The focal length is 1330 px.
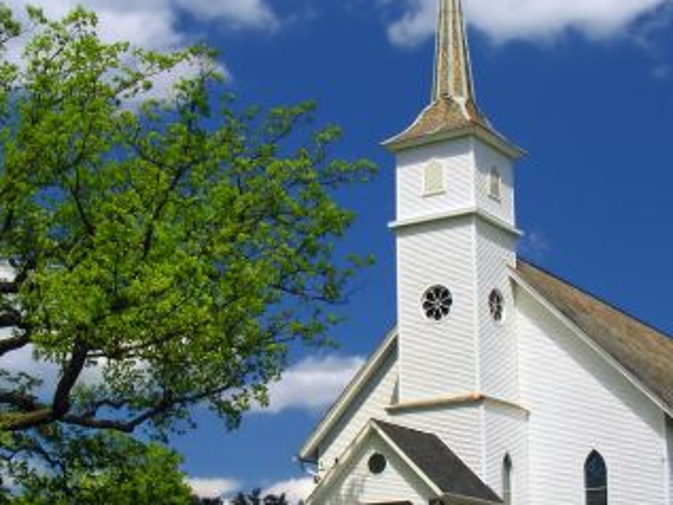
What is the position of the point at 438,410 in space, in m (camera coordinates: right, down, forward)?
(3.14, 4.88, 41.08)

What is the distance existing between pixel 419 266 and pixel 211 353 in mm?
9979

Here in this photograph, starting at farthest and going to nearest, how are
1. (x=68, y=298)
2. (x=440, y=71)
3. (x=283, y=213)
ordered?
(x=440, y=71)
(x=283, y=213)
(x=68, y=298)

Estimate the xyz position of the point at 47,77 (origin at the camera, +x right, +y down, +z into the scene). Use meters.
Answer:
(-7.98, -4.84, 36.63)

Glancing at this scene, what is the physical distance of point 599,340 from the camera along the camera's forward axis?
41.4 m

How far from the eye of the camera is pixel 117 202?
36.1 metres

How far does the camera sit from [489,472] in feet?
131

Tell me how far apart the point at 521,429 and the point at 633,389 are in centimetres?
380

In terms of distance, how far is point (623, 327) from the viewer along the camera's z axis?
4993 cm

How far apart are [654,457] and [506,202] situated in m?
9.74

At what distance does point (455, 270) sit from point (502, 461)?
6124mm

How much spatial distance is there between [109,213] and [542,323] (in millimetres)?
14845

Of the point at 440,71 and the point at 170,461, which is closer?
the point at 170,461

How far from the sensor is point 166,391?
3774 cm

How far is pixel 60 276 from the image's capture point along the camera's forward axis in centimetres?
3383

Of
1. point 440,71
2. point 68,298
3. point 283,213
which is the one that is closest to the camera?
point 68,298

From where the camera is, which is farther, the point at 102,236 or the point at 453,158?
the point at 453,158

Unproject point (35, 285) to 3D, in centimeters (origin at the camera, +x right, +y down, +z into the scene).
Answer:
(-847, 92, 3709)

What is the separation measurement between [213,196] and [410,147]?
919 centimetres

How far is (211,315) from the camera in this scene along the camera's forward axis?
35.2m

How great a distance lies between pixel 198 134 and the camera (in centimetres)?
3774

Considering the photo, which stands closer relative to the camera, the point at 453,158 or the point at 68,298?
the point at 68,298

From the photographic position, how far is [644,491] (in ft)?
131
